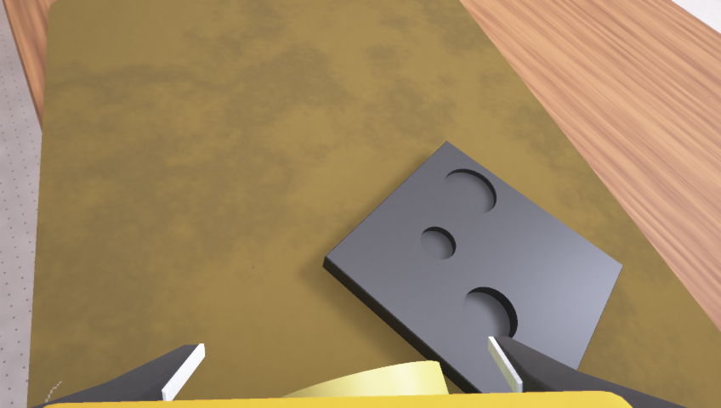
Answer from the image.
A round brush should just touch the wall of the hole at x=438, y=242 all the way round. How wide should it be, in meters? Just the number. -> 0.020
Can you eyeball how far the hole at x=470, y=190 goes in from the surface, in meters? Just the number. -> 0.004
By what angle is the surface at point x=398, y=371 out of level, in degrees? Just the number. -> 14
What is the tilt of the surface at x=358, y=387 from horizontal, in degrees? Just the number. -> 10
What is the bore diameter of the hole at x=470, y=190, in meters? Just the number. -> 0.033
